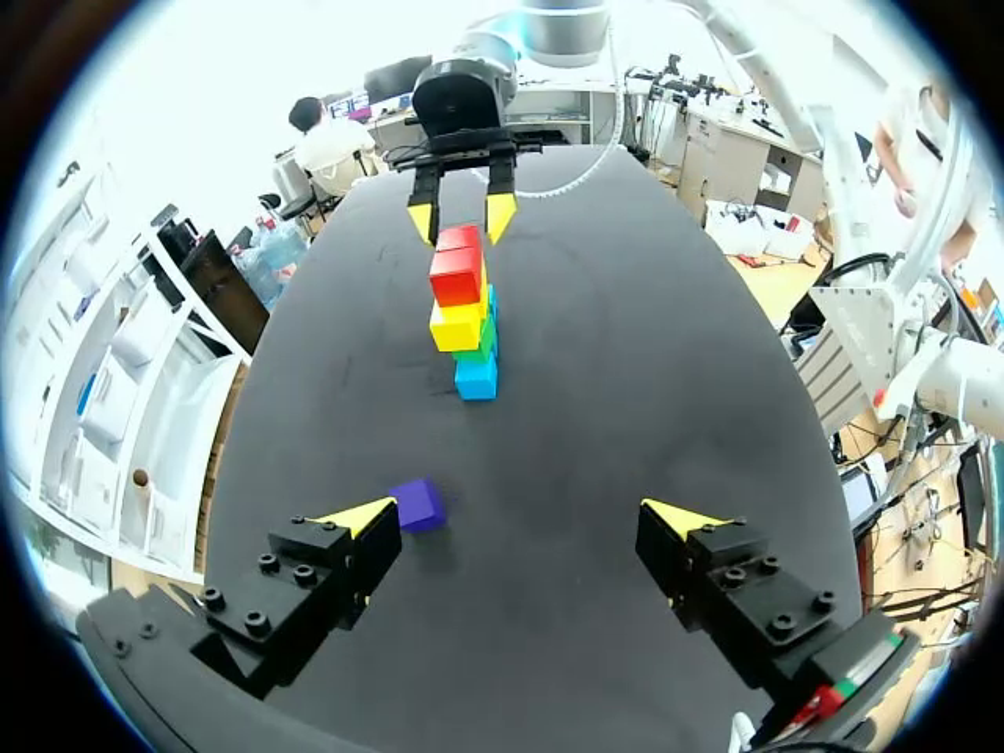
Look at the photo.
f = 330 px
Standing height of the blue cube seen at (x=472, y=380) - 3.2 centimetres
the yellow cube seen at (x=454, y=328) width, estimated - 3.6 centimetres
